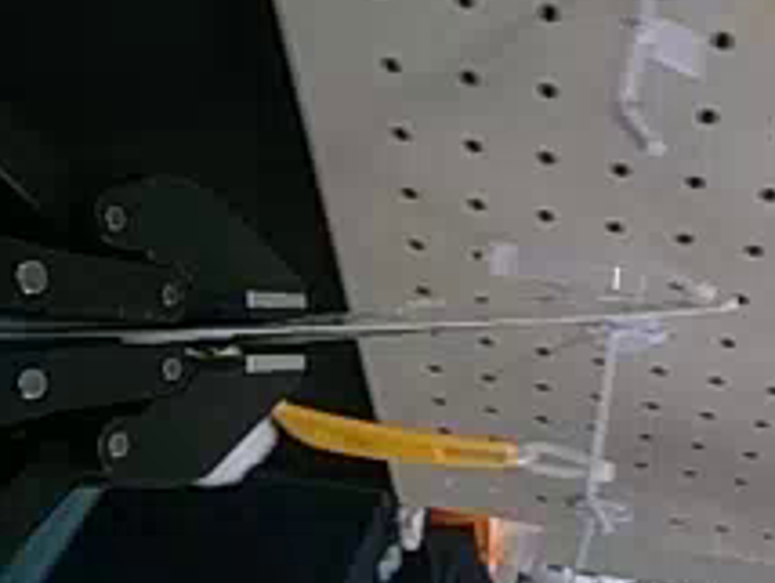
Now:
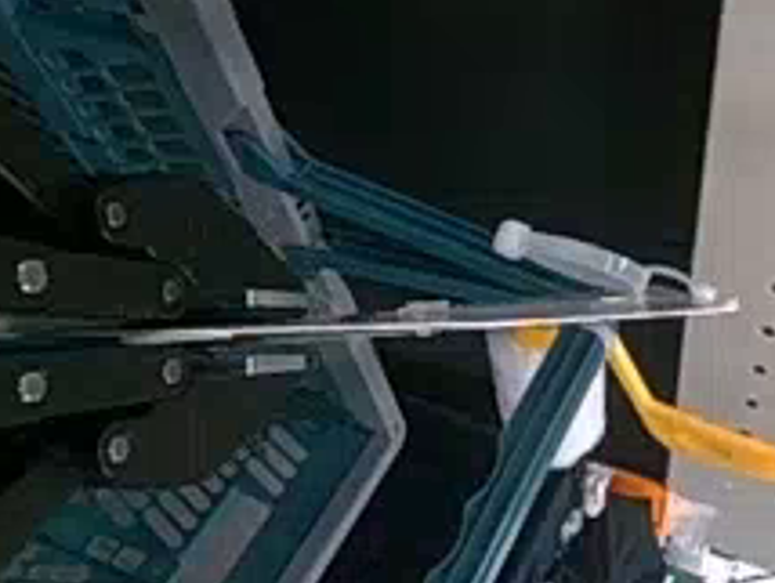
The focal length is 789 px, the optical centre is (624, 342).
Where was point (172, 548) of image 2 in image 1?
out of view
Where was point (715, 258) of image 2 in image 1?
[360, 270]
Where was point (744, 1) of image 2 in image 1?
[301, 37]
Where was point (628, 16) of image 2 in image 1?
[222, 54]
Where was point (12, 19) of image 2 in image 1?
out of view
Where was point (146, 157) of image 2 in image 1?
out of view
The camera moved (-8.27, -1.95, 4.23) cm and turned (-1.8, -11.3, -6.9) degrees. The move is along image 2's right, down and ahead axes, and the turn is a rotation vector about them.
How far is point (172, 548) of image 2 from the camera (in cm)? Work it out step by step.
Match in image 1: out of view, so can't triangulate
Estimated depth ≈ 34.0 cm
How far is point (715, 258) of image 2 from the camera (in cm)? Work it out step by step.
Match in image 1: (360, 270)
Lens distortion: small
Without the rotation = (360, 270) rotated by (1.8, 11.3, 6.9) degrees = (535, 228)
Shift in x = 535 - 715 = -180 px
Pixels from centre = 535 - 624 = -89 px
Depth = (focal length * move right - pixels from centre * move ahead) / shift = (789 * (-8.27) - (-89) * 4.23) / (-180) = (-6525.03 - (-376.47)) / (-180) = -6148.56 / (-180) = 34.2 cm
